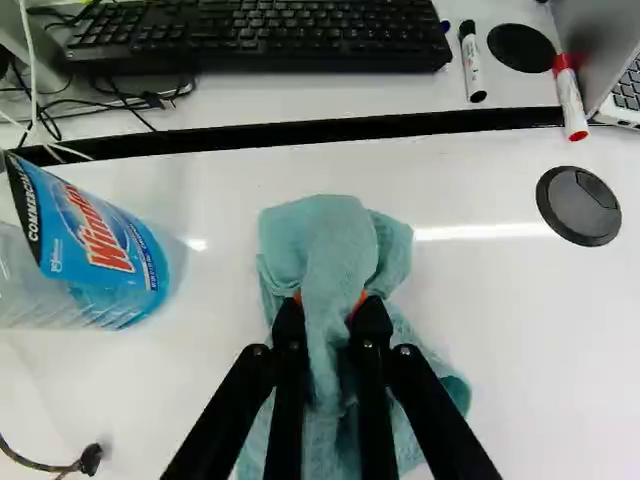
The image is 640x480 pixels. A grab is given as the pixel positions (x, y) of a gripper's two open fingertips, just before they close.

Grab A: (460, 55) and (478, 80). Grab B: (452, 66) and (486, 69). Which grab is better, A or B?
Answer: B

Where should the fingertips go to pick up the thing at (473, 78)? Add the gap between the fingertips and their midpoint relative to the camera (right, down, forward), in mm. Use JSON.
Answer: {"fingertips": [[454, 62], [483, 64]], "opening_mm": 35, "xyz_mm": [168, -221, 278]}

